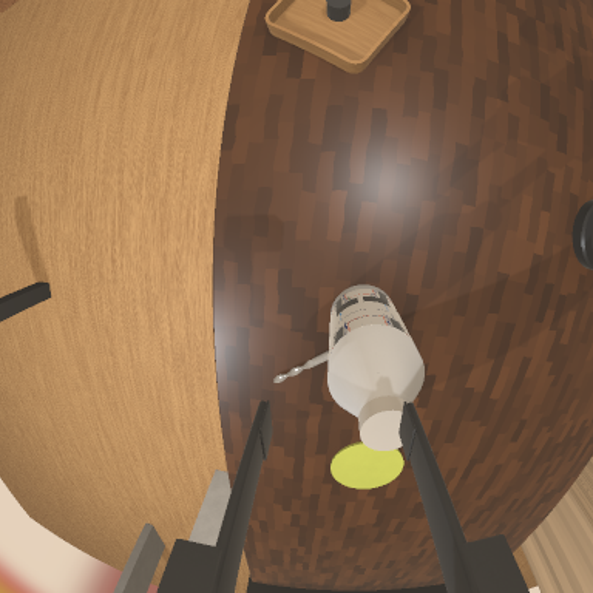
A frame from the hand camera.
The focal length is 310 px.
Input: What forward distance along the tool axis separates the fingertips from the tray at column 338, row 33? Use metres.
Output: 0.172 m
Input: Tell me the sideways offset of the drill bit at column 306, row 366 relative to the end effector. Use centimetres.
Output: left: 2.9 cm
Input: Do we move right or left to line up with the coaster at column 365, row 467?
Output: right
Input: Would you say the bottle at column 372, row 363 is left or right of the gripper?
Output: right
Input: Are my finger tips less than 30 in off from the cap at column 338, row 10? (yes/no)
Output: yes
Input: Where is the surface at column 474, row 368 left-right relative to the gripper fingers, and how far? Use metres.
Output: right: 0.170 m
